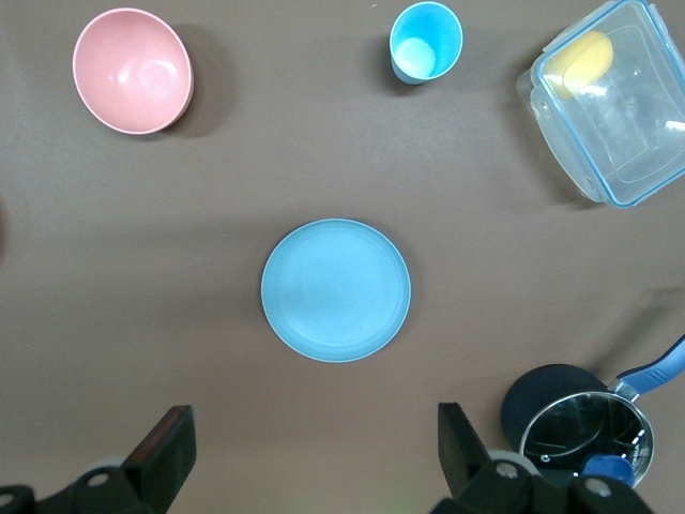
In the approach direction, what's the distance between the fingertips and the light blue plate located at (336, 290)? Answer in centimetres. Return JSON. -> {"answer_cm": 40.9}
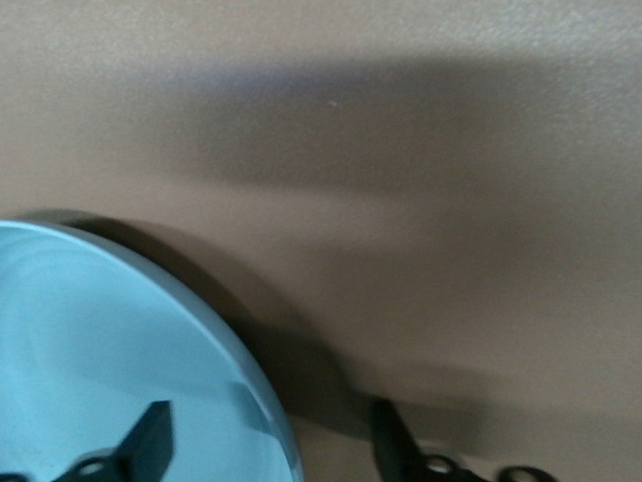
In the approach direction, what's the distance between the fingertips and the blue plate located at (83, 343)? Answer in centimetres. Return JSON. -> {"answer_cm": 2.1}
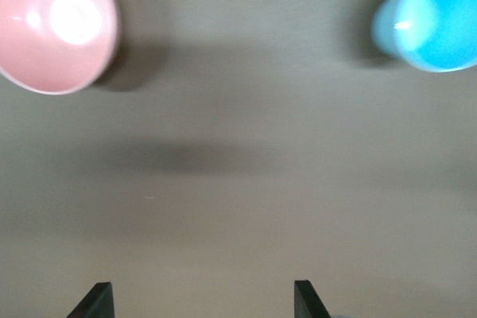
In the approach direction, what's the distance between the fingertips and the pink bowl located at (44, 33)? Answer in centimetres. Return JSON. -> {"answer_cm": 17.9}
